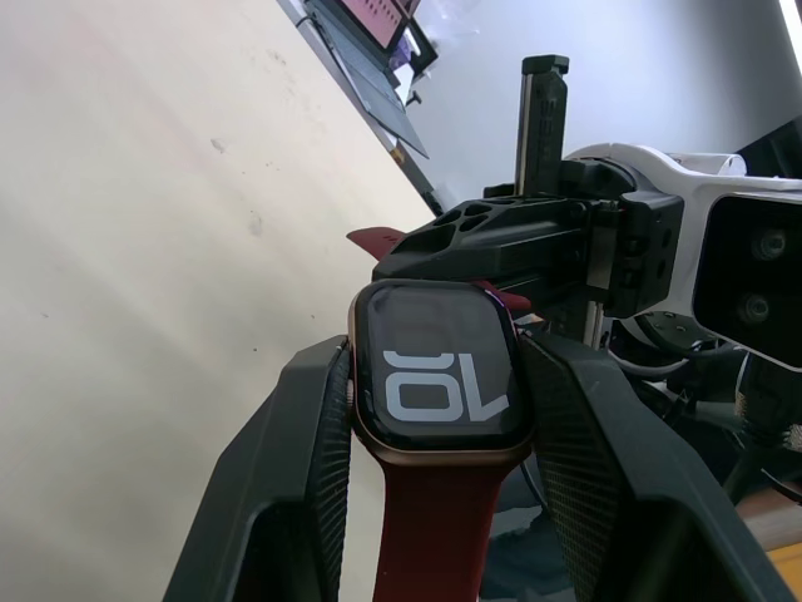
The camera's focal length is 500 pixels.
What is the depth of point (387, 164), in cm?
60.9
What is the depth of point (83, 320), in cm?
14.7
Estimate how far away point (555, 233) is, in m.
0.137
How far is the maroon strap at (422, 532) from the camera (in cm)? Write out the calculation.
True size ≈ 2.0 cm
Edge pixels: (384, 530), (488, 537)
Size in pixels = √((488 - 384)² + (537 - 530)²) = 104 px
Depth = focal length · true size / size in pixels = 500 · 2.0 / 104 = 9.6 cm
